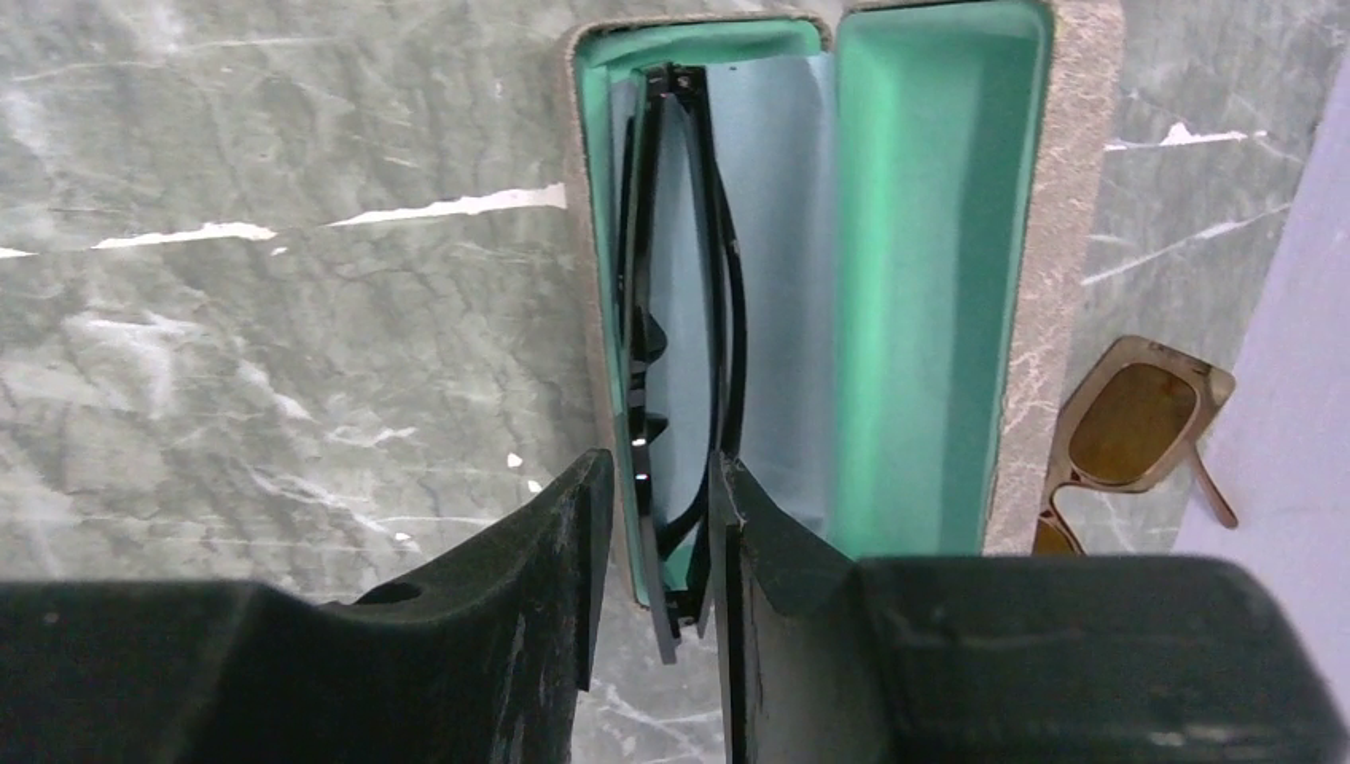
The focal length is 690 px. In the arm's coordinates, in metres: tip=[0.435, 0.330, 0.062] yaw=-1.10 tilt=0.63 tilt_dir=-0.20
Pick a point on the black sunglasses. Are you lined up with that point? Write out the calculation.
Black sunglasses: at (643, 374)
Spot straight below the gripper: (631, 429)
Offset right in the picture ~ 0.004 m
Offset up in the picture ~ 0.012 m
Picture right, in the arm's axes = (cos(yaw), sin(yaw)) = (cos(-1.10), sin(-1.10)) = (0.454, -0.891)
Picture up, in the arm's axes = (-sin(yaw), cos(yaw)) = (0.891, 0.454)
Move = offset right * picture right + offset up * picture up = 0.004 * (0.454, -0.891) + 0.012 * (0.891, 0.454) = (0.013, 0.002) m
Target = tip + move = (0.435, 0.330) + (0.013, 0.002) = (0.448, 0.332) m
Length of the move = sqrt(0.013**2 + 0.002**2) = 0.013 m
Lined up (within 0.02 m)? 0.013 < 0.02, so yes
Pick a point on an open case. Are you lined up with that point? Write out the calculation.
Open case: at (940, 239)
Spot straight below the gripper: (631, 429)
Offset right in the picture ~ 0.071 m
Offset up in the picture ~ 0.042 m
Picture right, in the arm's axes = (cos(yaw), sin(yaw)) = (cos(-1.10), sin(-1.10)) = (0.454, -0.891)
Picture up, in the arm's axes = (-sin(yaw), cos(yaw)) = (0.891, 0.454)
Move = offset right * picture right + offset up * picture up = 0.071 * (0.454, -0.891) + 0.042 * (0.891, 0.454) = (0.070, -0.044) m
Target = tip + move = (0.435, 0.330) + (0.070, -0.044) = (0.505, 0.286) m
Length of the move = sqrt(0.070**2 + (-0.044)**2) = 0.083 m
Lined up (within 0.02 m)? 0.083 >= 0.02, so no
